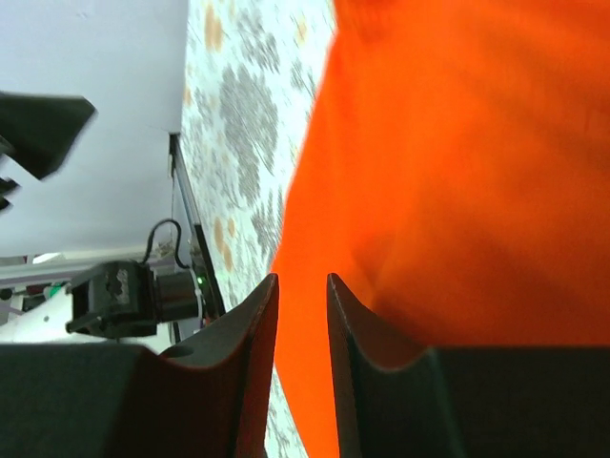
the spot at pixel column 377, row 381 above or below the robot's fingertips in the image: below
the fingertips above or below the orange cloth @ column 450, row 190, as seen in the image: below
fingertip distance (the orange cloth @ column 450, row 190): 0.07 m
